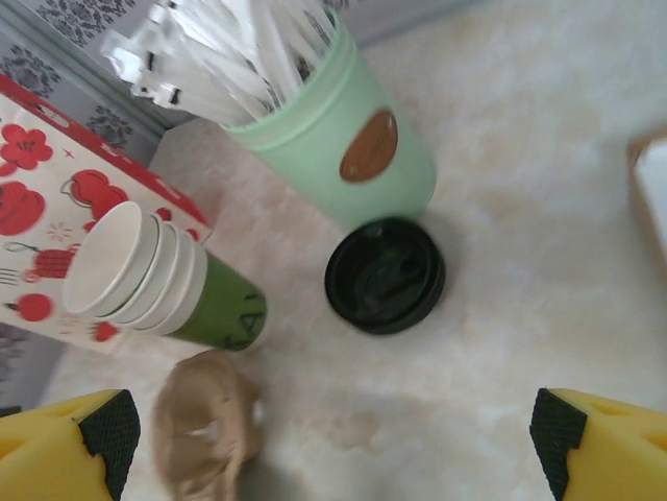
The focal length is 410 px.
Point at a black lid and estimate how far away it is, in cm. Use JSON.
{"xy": [386, 276], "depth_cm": 31.5}
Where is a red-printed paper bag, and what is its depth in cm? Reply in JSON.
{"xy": [64, 177], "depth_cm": 39.5}
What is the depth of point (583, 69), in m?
0.319
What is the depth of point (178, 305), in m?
0.295
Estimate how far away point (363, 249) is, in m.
0.329
